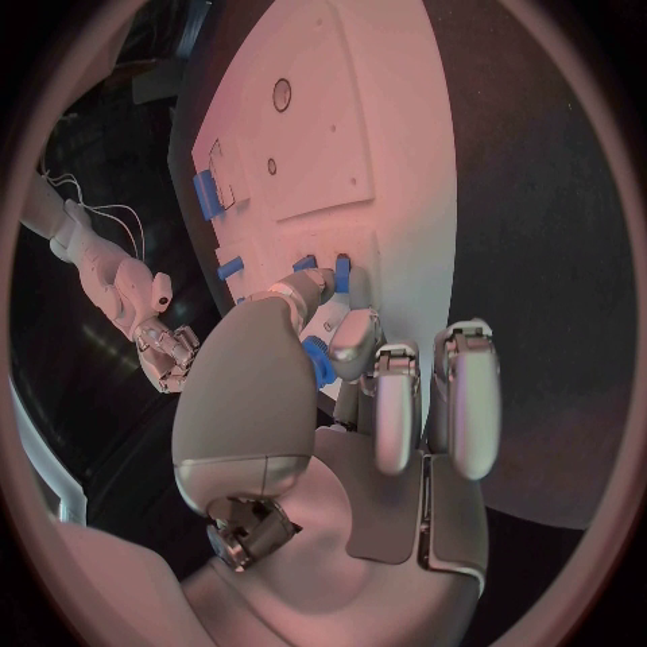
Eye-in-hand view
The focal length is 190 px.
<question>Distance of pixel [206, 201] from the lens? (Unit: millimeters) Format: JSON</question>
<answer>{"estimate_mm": 213}</answer>
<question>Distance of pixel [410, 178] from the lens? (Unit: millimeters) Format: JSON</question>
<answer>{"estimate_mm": 91}</answer>
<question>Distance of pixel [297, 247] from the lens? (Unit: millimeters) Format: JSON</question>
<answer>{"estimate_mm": 178}</answer>
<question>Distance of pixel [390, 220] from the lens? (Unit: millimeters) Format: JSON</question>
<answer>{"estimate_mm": 113}</answer>
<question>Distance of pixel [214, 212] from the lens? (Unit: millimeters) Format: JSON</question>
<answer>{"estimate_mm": 226}</answer>
